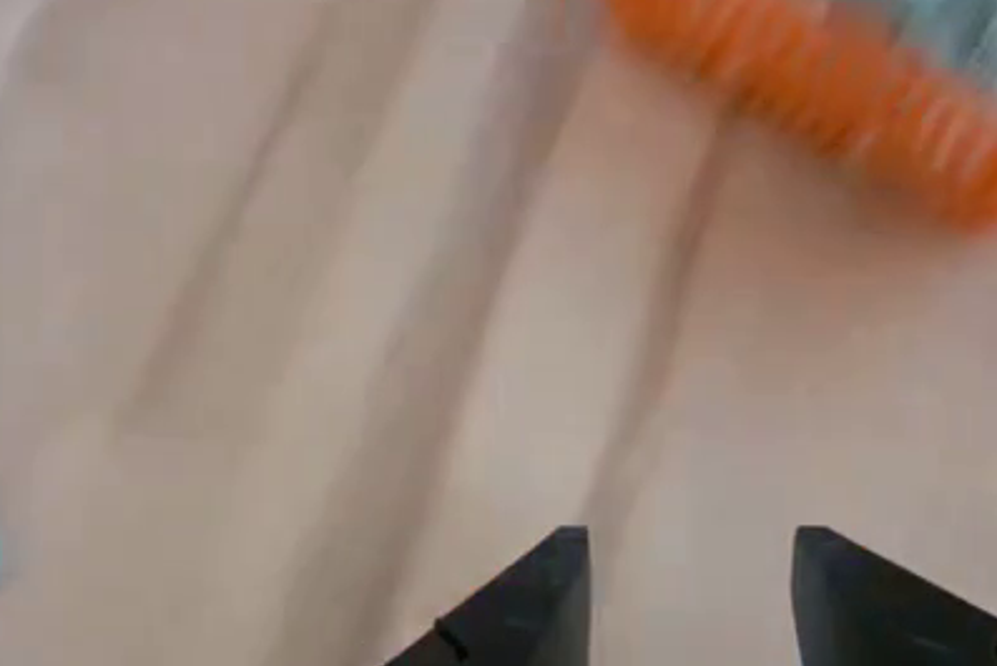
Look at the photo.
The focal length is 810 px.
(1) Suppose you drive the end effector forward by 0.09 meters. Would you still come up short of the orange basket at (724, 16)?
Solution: Yep
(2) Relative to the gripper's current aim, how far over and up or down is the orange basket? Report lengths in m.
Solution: Right: 0.018 meters, up: 0.080 meters
